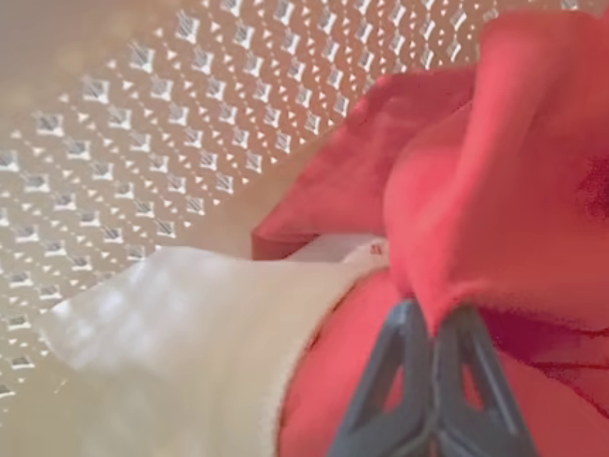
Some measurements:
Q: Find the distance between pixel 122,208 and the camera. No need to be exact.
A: 0.21 m
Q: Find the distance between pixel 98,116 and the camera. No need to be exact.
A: 0.17 m
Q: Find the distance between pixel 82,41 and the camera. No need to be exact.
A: 0.15 m
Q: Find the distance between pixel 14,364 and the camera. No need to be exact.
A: 0.24 m
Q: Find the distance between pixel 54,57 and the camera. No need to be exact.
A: 0.15 m
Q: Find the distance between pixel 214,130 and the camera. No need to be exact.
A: 0.20 m
